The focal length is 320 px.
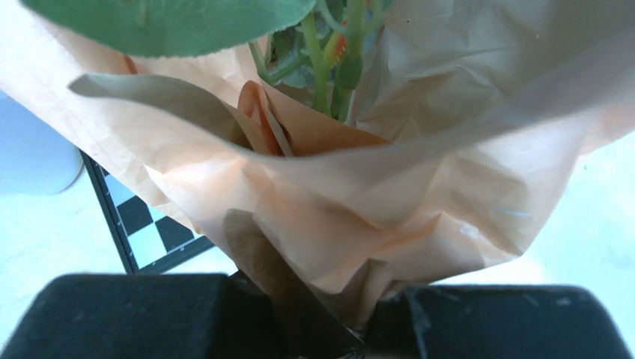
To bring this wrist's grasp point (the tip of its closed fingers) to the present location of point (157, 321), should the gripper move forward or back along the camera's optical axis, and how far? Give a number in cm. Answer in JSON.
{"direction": "back", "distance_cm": 11.7}

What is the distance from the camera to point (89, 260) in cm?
36.7

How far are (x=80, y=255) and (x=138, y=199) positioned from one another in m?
0.12

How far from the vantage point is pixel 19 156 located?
30.9cm

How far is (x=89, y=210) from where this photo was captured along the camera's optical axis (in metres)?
0.37

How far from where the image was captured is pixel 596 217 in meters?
0.28

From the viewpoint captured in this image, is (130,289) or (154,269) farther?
(154,269)

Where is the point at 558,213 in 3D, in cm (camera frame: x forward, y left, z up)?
(28.2, -20.7, -3.0)

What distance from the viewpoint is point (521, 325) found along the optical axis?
31mm

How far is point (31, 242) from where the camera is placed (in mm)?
384

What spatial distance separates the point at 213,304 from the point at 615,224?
0.35 metres

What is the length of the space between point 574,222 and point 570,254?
28mm

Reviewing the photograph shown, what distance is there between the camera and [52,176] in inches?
13.62

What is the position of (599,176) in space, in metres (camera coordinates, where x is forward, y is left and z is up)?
(0.278, -0.241, 0.003)

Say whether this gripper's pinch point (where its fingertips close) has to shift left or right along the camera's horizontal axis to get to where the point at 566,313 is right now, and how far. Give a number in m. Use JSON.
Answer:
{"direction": "right", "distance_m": 0.024}

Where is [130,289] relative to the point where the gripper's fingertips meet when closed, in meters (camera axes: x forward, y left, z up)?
(-0.116, 0.020, 0.008)

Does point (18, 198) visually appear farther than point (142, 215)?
Yes

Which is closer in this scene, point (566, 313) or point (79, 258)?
point (566, 313)

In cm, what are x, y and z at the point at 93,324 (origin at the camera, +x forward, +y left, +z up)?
(3.1, 2.2, -1.4)

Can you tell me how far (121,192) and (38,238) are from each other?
145 millimetres

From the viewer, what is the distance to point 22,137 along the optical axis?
30.9 cm

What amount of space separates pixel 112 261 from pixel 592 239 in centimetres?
47.9

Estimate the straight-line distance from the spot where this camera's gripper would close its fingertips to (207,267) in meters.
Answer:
0.23

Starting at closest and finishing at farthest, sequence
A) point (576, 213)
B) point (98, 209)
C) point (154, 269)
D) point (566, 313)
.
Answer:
point (566, 313), point (576, 213), point (154, 269), point (98, 209)

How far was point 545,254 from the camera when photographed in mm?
282

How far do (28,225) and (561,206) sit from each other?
1.892 feet

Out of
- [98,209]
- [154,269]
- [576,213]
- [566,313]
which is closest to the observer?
[566,313]
